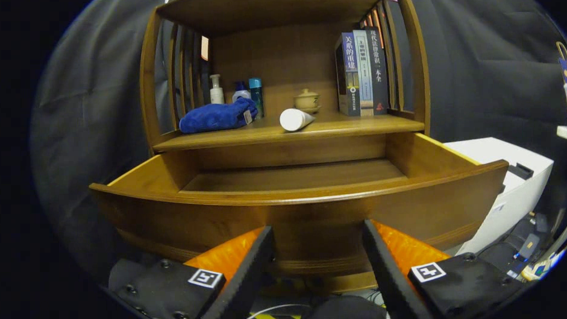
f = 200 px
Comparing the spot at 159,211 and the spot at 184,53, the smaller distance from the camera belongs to the spot at 159,211.
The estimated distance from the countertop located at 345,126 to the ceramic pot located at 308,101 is 26.8 cm.
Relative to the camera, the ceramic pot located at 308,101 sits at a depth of 56.1 cm.
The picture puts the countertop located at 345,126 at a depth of 33.1 cm.
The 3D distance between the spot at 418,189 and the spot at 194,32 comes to 74.1 cm.
